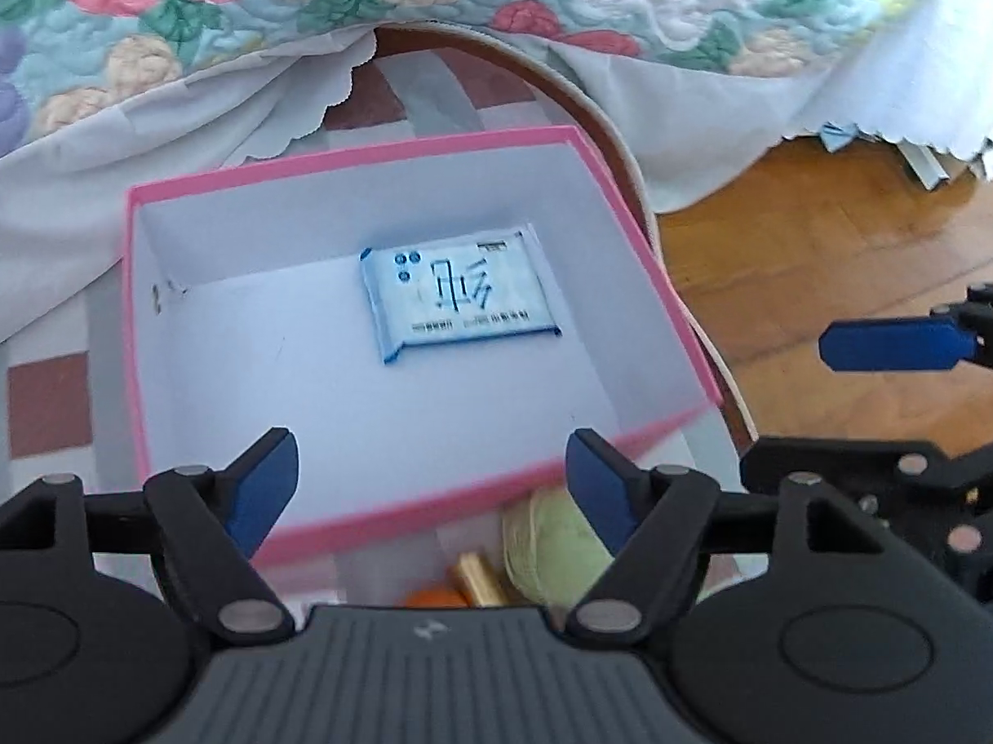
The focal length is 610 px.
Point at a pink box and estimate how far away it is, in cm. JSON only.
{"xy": [249, 329], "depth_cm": 39.8}
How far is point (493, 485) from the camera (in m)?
0.258
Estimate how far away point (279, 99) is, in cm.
43.4
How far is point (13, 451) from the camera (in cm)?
32.9
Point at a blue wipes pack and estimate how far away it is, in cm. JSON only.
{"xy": [462, 290], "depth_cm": 41.4}
